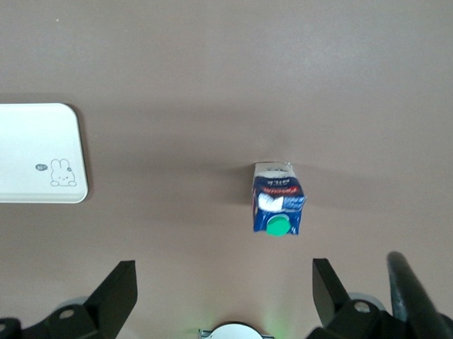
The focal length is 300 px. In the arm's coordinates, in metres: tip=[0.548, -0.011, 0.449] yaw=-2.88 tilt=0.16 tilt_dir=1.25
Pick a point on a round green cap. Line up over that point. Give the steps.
Round green cap: pixel (278, 225)
Spot straight below the gripper: (256, 129)
Gap right in the image ≈ 0.040 m
Gap up in the image ≈ -0.109 m
Image right, in the arm's axes = (cos(yaw), sin(yaw)) = (cos(-2.88), sin(-2.88)) = (-0.966, -0.259)
Image up, in the arm's axes = (-sin(yaw), cos(yaw)) = (0.259, -0.966)
Move = gap right · image right + gap up · image up = 0.040 · (-0.966, -0.259) + (-0.109) · (0.259, -0.966) = (-0.067, 0.095) m
New position = tip + move = (0.548, -0.011) + (-0.067, 0.095) = (0.481, 0.084) m
Length of the move = √((-0.067)² + 0.095²) = 0.116 m
Lined up already (within 0.02 m)? 0.116 ≥ 0.02, so no
